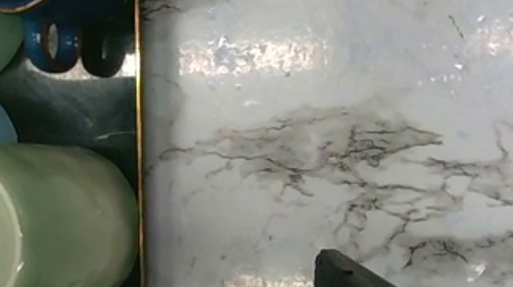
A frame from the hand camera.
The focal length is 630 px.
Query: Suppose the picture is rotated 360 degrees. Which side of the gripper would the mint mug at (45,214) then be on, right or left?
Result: left
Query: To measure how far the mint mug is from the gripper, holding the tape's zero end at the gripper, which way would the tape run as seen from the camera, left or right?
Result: left
